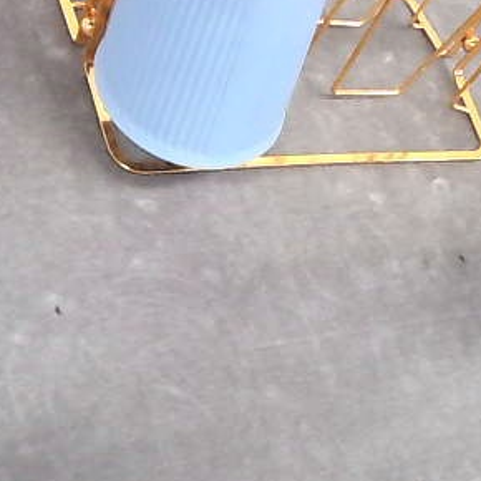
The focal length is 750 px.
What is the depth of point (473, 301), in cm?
38.7
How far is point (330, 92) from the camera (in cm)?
41.5
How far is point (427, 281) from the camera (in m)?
0.382
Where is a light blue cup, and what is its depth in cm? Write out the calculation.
Pixel: (203, 52)
Endpoints: (116, 1), (302, 63)
Span in pixels = √((302 - 116)² + (63 - 1)²) = 196 px
Actual span ≈ 7.3 cm
Distance from the camera = focal length × actual span / span in pixels = 750 × 7.3 / 196 = 27.9 cm
